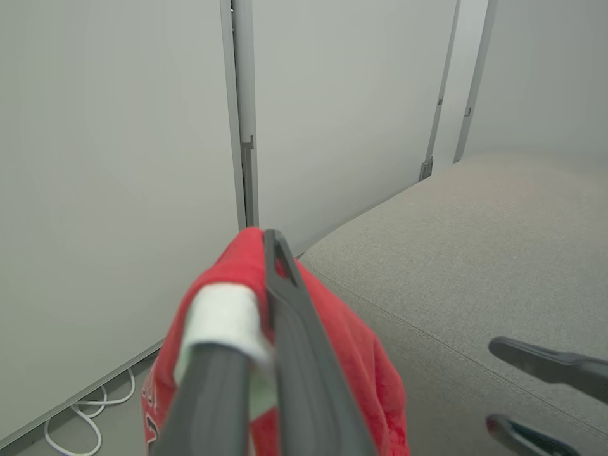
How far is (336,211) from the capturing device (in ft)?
3.680

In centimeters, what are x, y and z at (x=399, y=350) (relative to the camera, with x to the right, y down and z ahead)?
(12.9, 16.7, 44.0)

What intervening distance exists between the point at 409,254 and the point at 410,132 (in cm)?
93.6

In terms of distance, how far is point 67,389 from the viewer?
0.564 meters

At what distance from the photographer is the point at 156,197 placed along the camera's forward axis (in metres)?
0.580

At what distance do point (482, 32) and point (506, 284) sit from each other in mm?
1179

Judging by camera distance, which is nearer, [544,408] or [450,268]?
[544,408]

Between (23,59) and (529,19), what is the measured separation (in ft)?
4.810

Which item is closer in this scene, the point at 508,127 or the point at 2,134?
the point at 2,134

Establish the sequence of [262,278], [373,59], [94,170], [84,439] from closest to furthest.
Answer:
[262,278]
[94,170]
[84,439]
[373,59]

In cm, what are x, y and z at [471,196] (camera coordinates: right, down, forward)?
(38.2, -7.4, 74.5)

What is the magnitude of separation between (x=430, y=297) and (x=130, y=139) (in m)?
0.547

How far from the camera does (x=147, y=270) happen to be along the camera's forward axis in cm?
61.9

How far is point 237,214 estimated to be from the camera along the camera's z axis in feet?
2.520

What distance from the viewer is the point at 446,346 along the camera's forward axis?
41.1cm

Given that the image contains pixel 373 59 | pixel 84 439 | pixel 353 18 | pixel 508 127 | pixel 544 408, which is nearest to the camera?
pixel 544 408

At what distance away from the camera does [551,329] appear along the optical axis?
406 mm

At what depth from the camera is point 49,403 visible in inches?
21.38

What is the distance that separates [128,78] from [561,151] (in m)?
1.412

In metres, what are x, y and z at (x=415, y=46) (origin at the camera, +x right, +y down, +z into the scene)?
(0.397, -0.646, 1.111)

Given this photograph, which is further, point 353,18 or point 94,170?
point 353,18

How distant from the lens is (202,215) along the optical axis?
68.3 cm

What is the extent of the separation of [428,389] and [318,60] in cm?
74.4
